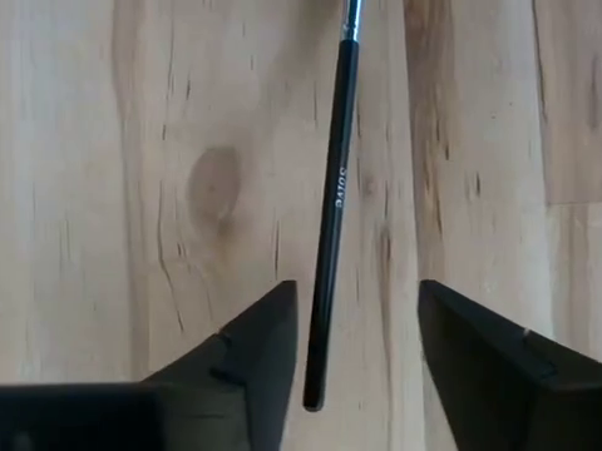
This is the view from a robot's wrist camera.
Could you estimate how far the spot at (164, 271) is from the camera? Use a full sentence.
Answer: The z-distance from the camera to the spot at (164, 271) is 13.5 cm.
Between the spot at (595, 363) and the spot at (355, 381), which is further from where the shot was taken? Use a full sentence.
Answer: Between the spot at (355, 381) and the spot at (595, 363), the one lying at greater depth is the spot at (355, 381).
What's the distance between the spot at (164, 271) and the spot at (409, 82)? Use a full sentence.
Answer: The estimated distance from the spot at (409, 82) to the spot at (164, 271) is 10.2 cm.
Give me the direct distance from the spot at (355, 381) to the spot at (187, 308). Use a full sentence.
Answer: A string stretched from the spot at (355, 381) to the spot at (187, 308) would measure 5.9 cm.
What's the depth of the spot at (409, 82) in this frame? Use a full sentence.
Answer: The picture puts the spot at (409, 82) at a depth of 13.4 cm.
